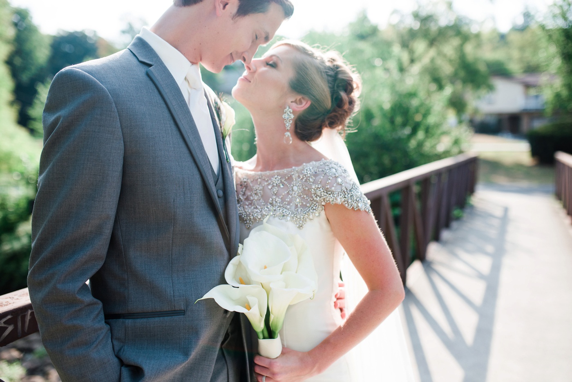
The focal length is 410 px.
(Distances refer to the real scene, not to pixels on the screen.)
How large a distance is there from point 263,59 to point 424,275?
12.9ft

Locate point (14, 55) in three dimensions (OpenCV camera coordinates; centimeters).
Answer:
(-966, -481, 1473)

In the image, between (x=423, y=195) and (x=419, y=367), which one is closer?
(x=419, y=367)

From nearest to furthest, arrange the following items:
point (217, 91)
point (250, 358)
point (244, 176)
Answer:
point (250, 358)
point (244, 176)
point (217, 91)

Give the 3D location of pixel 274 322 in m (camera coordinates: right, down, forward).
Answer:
(-0.04, 0.45, 1.41)

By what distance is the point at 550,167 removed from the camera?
19.2 meters

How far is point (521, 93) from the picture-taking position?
4403cm

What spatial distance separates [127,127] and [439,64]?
22221mm

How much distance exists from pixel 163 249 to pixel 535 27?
22270mm

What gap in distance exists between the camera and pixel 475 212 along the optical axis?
941 cm

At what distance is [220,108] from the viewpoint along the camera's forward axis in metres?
1.73

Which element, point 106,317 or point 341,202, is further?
point 341,202

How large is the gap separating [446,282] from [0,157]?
673 centimetres

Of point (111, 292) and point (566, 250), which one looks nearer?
point (111, 292)

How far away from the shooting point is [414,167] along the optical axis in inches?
329

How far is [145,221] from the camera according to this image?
1.21m

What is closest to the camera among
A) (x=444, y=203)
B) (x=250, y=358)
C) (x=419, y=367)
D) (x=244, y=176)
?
(x=250, y=358)

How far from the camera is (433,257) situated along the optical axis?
5.77 meters

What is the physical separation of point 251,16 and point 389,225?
2952 millimetres

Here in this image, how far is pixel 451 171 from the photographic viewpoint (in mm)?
8219

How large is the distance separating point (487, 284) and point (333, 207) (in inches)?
149

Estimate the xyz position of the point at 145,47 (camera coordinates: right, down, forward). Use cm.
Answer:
(-46, -47, 135)

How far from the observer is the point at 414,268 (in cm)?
532
